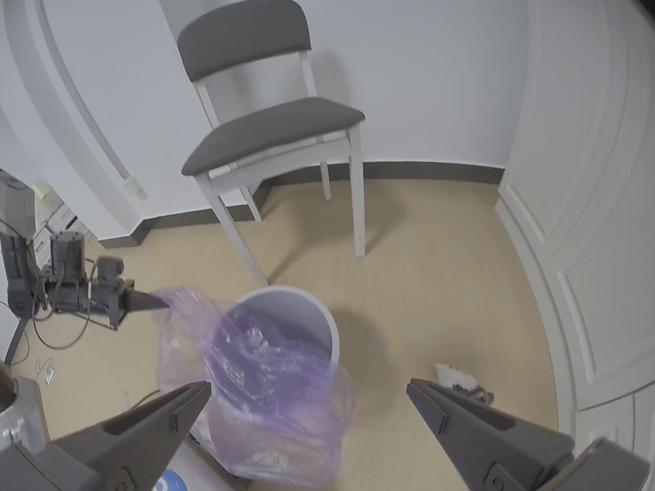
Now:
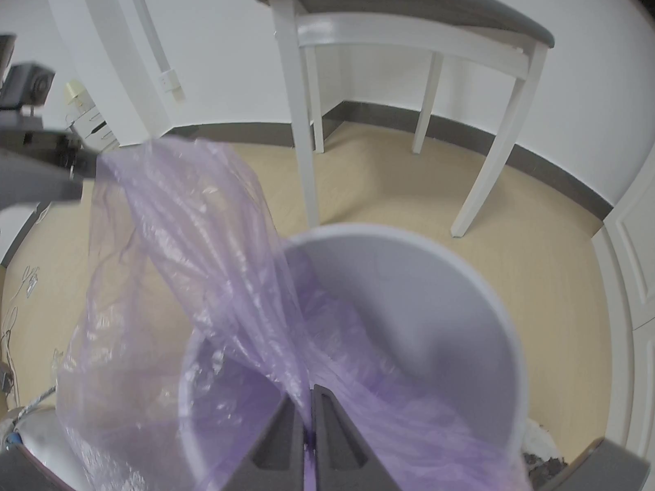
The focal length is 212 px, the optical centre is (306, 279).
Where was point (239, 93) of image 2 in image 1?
[189, 190]
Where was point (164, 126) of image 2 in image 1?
[134, 220]
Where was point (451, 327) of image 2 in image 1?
[317, 320]
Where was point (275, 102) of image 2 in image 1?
hidden
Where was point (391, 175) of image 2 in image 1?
[311, 225]
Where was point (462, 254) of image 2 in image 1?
[366, 268]
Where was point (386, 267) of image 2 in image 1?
[282, 302]
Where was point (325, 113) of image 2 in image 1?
[254, 192]
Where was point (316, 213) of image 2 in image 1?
[260, 274]
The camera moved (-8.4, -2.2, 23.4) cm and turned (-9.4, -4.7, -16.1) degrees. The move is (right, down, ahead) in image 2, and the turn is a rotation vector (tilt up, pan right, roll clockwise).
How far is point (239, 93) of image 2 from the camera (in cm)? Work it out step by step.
Match in image 1: (189, 190)
Lens distortion: too large to triangulate
Depth by eye ~ 57.0 cm
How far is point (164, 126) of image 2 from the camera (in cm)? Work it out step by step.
Match in image 1: (134, 220)
Lens distortion: too large to triangulate
Depth by eye ~ 78.7 cm
